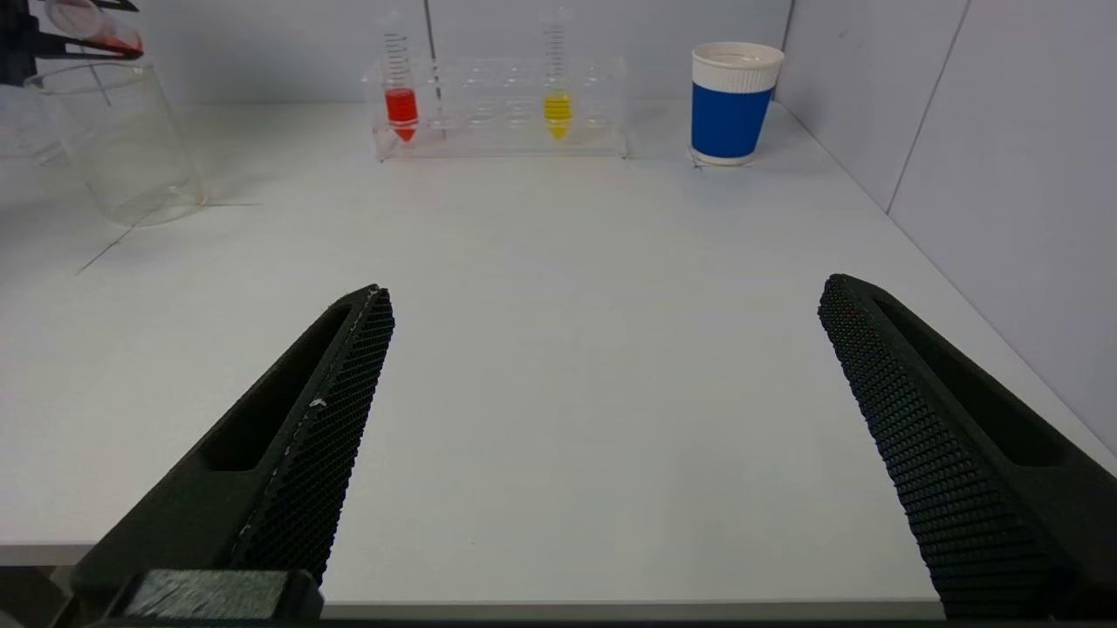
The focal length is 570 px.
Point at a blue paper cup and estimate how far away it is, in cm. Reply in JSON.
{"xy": [735, 66], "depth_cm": 45.4}
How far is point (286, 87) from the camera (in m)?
0.667
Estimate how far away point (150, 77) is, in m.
0.402
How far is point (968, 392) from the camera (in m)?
0.090
